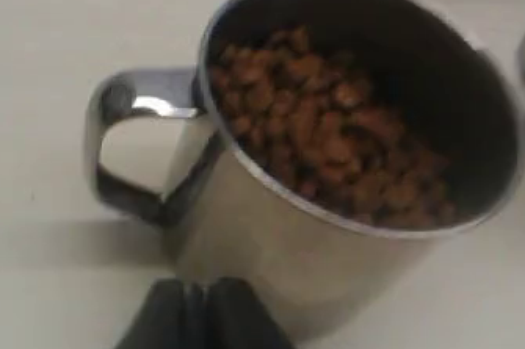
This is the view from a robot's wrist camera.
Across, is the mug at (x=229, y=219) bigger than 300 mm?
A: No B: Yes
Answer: A
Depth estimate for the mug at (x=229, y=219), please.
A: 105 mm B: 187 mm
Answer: B
